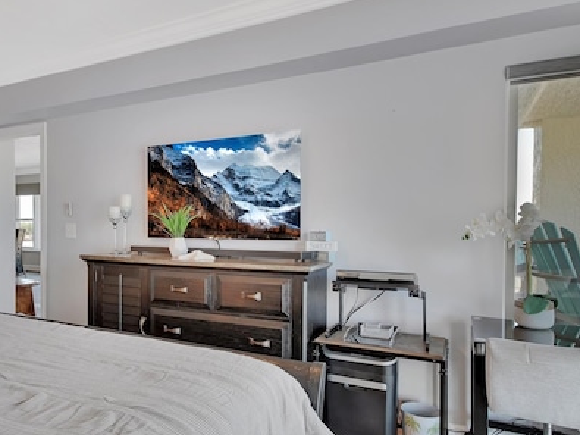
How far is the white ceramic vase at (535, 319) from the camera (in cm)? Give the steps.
Edges: (513, 315), (555, 315)
Real size ≈ 18.4 cm
Apparent size = 555 - 513 = 42 px
Focal length ≈ 450 px
Distance = focal length * real size / apparent size = 450 * 18.4 / 42 = 197.1 cm
